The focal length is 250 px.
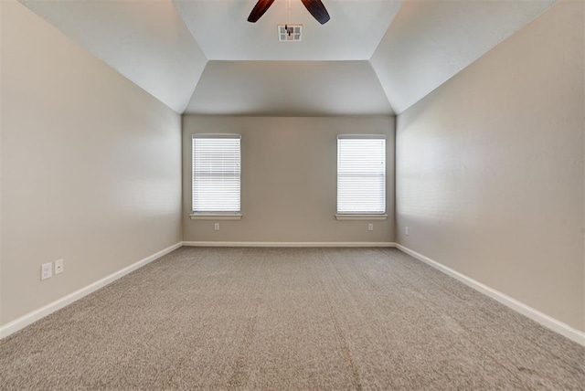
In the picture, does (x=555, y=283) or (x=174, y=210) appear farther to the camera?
(x=174, y=210)

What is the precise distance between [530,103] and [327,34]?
87.3 inches

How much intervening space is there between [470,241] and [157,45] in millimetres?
4007

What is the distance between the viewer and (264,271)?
9.95ft

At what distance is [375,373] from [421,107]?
3.38m

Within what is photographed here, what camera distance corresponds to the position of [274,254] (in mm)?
3867

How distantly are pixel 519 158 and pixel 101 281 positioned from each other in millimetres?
3964

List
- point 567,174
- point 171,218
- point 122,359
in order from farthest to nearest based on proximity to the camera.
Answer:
point 171,218 → point 567,174 → point 122,359

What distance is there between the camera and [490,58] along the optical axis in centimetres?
231

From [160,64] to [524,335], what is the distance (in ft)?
14.1

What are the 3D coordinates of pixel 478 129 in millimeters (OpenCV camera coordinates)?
(1846, -658, 2477)

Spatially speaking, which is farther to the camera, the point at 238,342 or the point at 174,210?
the point at 174,210

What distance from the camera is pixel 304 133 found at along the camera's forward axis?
439 centimetres

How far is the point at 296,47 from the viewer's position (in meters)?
3.31

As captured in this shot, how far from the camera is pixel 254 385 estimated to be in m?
1.26

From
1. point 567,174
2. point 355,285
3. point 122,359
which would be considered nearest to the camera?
point 122,359

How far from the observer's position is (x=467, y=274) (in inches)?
103

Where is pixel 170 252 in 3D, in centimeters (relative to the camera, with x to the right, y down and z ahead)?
(-191, 89, 391)

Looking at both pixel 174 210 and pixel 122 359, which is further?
pixel 174 210

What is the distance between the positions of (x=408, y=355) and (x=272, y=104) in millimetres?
3805

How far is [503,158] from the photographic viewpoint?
2.19m

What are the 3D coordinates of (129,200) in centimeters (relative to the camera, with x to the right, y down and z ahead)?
(-193, 6, 296)

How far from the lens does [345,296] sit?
2322 millimetres
